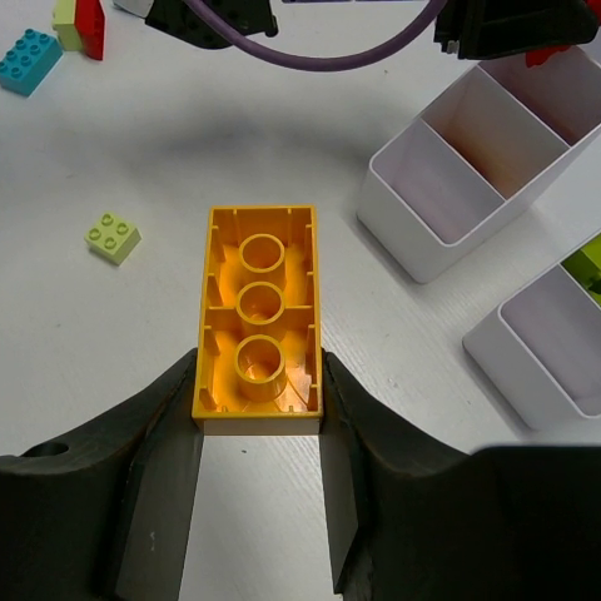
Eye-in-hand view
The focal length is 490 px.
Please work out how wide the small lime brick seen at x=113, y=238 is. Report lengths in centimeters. 3.5 centimeters.
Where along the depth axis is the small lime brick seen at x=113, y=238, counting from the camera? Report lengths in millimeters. 400 millimeters.
